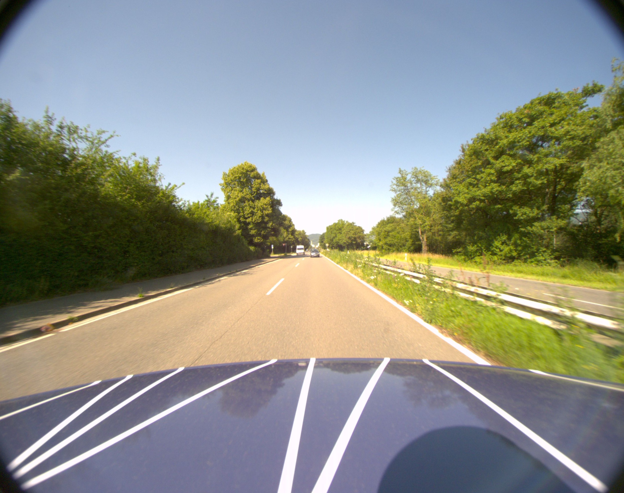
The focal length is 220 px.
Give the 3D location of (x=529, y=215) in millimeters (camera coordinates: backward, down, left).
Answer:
(-14969, -2254, -14810)

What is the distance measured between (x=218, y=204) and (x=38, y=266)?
2774 cm

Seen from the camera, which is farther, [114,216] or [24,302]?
[114,216]

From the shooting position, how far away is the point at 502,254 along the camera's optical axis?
18.8 m

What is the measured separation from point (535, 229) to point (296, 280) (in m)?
16.7

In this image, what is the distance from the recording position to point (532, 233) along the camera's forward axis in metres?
15.2

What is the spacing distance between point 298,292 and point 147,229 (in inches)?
342

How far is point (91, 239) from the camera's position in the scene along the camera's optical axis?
835 cm

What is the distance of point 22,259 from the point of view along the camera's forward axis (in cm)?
635

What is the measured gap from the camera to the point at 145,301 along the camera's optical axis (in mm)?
7465

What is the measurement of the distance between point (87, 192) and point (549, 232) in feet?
85.0

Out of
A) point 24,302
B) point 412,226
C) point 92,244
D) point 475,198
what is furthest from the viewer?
point 412,226

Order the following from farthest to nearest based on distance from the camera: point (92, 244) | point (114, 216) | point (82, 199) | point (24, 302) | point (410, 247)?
point (410, 247) → point (114, 216) → point (92, 244) → point (82, 199) → point (24, 302)

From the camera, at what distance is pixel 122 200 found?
9.47 meters

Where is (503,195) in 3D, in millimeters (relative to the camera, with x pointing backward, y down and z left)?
(-19123, -4662, -16607)

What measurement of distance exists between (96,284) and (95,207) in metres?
3.00

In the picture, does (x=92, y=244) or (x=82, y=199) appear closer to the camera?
(x=82, y=199)

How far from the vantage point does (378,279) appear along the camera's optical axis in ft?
27.8

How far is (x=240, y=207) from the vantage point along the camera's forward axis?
121 ft

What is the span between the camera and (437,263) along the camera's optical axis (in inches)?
927

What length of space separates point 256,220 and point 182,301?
26120 mm

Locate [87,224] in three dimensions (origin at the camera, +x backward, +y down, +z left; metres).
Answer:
(-8.08, -0.91, 8.31)

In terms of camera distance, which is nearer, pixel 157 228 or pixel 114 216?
pixel 114 216
